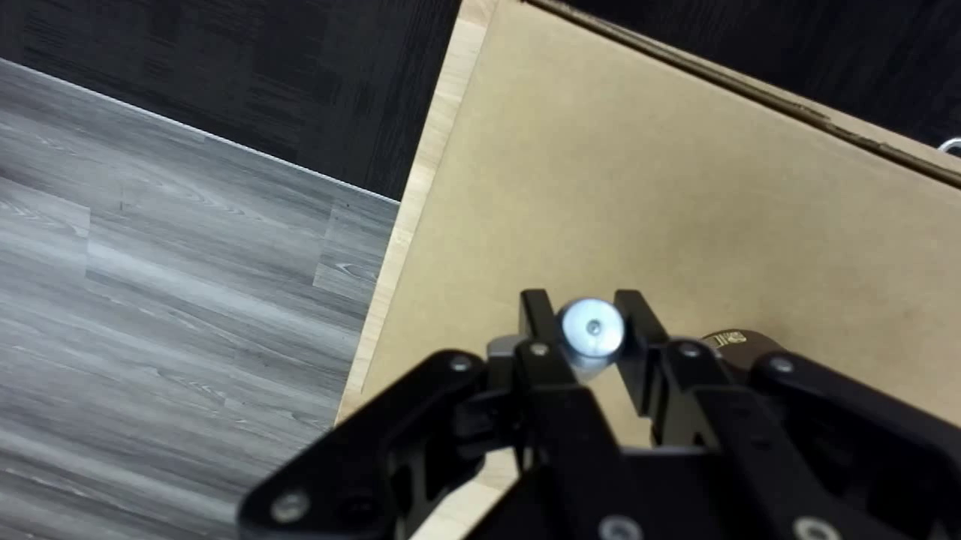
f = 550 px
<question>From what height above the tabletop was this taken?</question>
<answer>approximately 24.7 centimetres</answer>
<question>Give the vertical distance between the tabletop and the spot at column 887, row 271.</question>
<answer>approximately 0.0 centimetres</answer>
